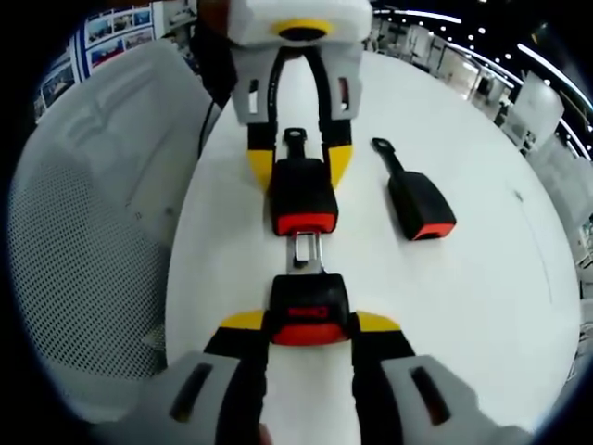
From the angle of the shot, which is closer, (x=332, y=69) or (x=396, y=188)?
(x=332, y=69)

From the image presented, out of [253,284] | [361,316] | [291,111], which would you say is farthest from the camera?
[291,111]

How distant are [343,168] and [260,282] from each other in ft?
0.365

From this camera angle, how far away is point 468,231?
16.9cm

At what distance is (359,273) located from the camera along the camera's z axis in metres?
0.143

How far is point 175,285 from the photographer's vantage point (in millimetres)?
130

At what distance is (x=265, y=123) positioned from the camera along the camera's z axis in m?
0.128

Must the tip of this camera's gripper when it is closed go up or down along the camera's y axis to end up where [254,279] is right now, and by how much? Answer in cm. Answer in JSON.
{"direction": "up", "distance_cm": 2.3}

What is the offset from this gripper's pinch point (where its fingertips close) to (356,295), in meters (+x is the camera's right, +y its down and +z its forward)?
(0.036, -0.011, 0.009)

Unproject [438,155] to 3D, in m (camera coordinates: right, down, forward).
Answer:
(0.216, -0.114, 0.241)

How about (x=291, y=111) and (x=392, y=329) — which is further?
(x=291, y=111)

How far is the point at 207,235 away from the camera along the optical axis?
6.11 inches

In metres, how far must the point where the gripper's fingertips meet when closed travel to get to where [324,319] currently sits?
0.026

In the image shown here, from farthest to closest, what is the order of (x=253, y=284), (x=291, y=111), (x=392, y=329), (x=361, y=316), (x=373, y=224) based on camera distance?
(x=291, y=111) → (x=373, y=224) → (x=253, y=284) → (x=361, y=316) → (x=392, y=329)

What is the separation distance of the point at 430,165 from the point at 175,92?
0.375 meters

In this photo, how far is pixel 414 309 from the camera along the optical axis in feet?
0.420

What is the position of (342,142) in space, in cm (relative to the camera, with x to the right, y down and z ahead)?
(3.1, -6.5, 14.0)

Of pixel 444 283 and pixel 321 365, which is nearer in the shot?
pixel 321 365

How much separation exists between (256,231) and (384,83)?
1.868 ft

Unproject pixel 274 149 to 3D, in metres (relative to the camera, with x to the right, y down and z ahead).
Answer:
(-0.022, -0.061, 0.145)

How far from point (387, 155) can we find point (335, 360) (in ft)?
0.721

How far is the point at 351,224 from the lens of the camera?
0.166m

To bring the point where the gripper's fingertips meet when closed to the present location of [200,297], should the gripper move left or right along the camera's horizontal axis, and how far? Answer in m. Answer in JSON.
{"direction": "left", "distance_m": 0.081}

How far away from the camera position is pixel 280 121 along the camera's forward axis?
0.252m

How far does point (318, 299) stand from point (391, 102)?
0.432 meters

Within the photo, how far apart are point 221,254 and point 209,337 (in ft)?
0.219

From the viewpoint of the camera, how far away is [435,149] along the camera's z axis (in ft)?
0.814
